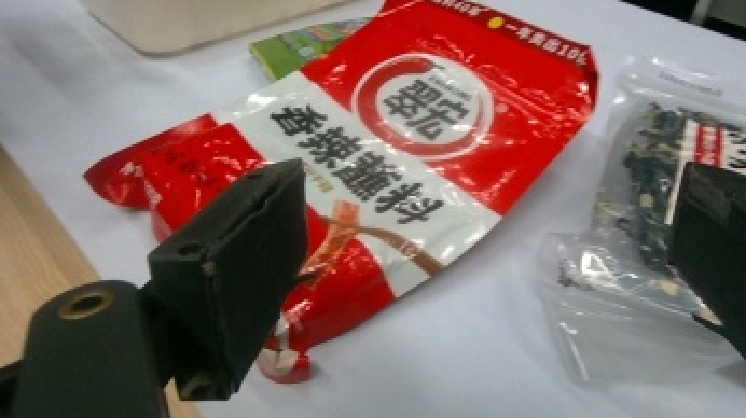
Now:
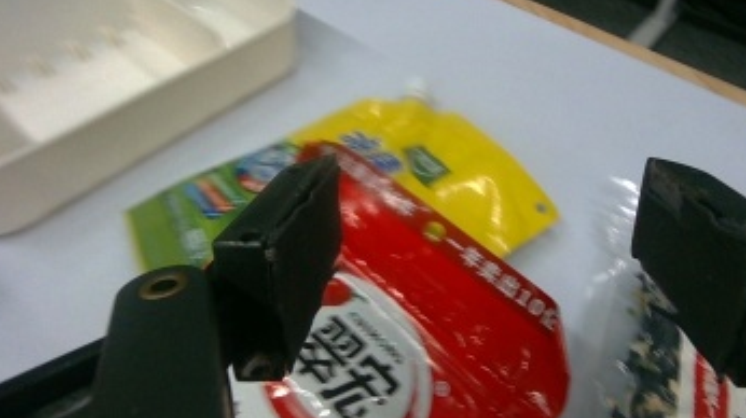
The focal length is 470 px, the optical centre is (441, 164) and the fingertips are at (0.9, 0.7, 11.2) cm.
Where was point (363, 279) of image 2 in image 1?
[438, 54]
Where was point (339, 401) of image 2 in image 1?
[421, 127]
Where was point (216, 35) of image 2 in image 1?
out of view
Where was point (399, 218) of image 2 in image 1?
[468, 17]
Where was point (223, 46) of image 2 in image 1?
out of view
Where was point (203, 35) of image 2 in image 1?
out of view
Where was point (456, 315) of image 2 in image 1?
[511, 69]
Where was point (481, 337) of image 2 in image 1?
[531, 80]
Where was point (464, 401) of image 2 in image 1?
[520, 114]
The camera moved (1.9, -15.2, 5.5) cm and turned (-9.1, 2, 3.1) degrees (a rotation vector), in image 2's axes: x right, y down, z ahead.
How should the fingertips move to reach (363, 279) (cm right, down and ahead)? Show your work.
Match in image 1: (438, 54)
Lens distortion: small
Corrected for the turn = (438, 54) rotated by (9.1, -2, -3.1) degrees = (413, -28)
Shift in y = -28 − 279 = -307 px
Pixels from centre = -28 − 164 = -192 px
Depth = (focal length × move down − pixels from centre × move ahead) / shift = (470 × (-15.2) − (-192) × 5.5) / (-307) = (-7144 − (-1056)) / (-307) = -6088 / (-307) = 19.8 cm
Right of the camera = (x − centre x) × depth / focal length = (363 − 441) × 19.8 / 470 = -3.3 cm
Down from the camera = (y − centre y) × depth / focal length = (279 − 164) × 19.8 / 470 = 4.8 cm
From the fingertips = (right, down, depth) − fingertips = (-3.3, 4.8, 19.8) − (0.9, 0.7, 11.2) = (-4.2, 4.1, 8.6) cm
If I closed now, would that point be between the fingertips? no
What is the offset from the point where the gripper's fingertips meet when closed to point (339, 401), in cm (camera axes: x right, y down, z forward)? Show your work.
Match in image 1: (421, 127)
Lens distortion: small
Corrected for the turn = (421, 127) rotated by (9.1, -2, -3.1) degrees = (400, 52)
Shift in y = 52 − 401 = -349 px
Pixels from centre = 52 − 164 = -112 px
Depth = (focal length × move down − pixels from centre × move ahead) / shift = (470 × (-15.2) − (-112) × 5.5) / (-349) = (-7144 − (-616)) / (-349) = -6528 / (-349) = 18.7 cm
Right of the camera = (x − centre x) × depth / focal length = (339 − 441) × 18.7 / 470 = -4.1 cm
Down from the camera = (y − centre y) × depth / focal length = (401 − 164) × 18.7 / 470 = 9.4 cm
From the fingertips = (right, down, depth) − fingertips = (-4.1, 9.4, 18.7) − (0.9, 0.7, 11.2) = (-5.0, 8.7, 7.5) cm
If I closed now, would that point be between the fingertips? no
